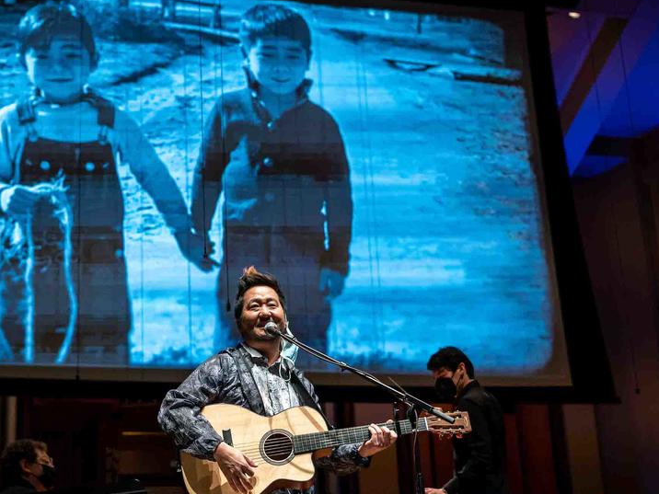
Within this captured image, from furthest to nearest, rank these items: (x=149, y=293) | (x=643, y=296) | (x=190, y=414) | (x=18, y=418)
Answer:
(x=643, y=296)
(x=18, y=418)
(x=149, y=293)
(x=190, y=414)

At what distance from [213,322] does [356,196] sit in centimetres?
154

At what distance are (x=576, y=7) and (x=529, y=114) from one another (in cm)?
164

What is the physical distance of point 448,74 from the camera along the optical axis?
8205 millimetres

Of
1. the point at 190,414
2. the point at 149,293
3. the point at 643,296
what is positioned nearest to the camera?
the point at 190,414

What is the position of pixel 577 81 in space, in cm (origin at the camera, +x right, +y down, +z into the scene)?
(255, -171, 1009)

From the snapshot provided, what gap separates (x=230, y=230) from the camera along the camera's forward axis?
7.22 m

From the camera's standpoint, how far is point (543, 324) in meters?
7.58

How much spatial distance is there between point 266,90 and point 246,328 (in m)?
4.31

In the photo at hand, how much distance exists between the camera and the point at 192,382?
3586mm

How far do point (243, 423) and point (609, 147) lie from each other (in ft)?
27.9

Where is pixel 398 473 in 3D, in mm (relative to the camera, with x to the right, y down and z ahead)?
(636, 2102, 8967)

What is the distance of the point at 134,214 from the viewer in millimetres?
7109

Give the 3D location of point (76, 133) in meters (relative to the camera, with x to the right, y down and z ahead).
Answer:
(-1.90, -0.85, 7.23)

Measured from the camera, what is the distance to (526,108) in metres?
8.30

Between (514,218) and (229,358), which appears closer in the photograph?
(229,358)

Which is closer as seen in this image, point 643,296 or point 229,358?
point 229,358

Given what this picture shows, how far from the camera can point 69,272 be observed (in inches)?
271

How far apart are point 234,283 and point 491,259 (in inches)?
80.9

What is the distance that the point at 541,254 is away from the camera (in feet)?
25.5

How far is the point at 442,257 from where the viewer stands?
756 centimetres

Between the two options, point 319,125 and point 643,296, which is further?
point 643,296

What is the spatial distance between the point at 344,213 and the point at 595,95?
12.3ft
